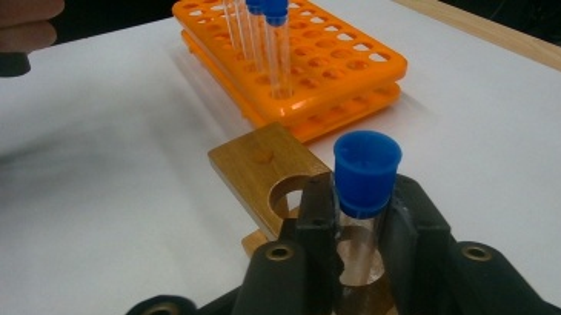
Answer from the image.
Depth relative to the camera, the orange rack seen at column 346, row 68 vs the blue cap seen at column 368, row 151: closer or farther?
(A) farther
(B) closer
A
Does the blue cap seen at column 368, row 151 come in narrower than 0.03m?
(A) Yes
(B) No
A
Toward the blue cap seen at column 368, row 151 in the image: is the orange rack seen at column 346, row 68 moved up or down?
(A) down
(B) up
A
